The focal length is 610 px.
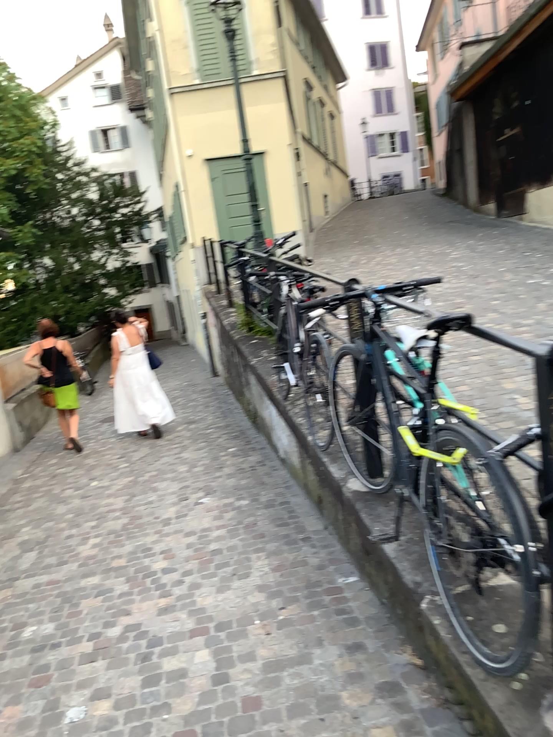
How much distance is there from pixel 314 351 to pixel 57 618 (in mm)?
1965

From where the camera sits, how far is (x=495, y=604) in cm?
202

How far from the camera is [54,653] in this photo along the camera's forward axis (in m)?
2.88

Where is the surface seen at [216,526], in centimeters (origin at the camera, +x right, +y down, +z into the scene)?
(-42, 109, 414)

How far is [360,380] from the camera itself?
267cm

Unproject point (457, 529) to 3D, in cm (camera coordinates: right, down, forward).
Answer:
(57, 52, 195)

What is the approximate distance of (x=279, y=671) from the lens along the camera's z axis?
2.44 meters

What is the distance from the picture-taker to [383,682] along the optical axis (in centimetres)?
228

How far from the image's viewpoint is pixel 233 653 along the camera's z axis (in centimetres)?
261

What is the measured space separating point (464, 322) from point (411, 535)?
865mm

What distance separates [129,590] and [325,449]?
1.34m

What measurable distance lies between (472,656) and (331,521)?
2081mm

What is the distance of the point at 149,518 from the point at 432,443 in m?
2.97

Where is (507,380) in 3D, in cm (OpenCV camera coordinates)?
(162, 10, 432)

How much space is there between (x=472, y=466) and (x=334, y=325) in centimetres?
105

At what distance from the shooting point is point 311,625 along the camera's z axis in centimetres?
274

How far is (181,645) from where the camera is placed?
2.75 metres

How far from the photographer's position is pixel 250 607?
2979mm
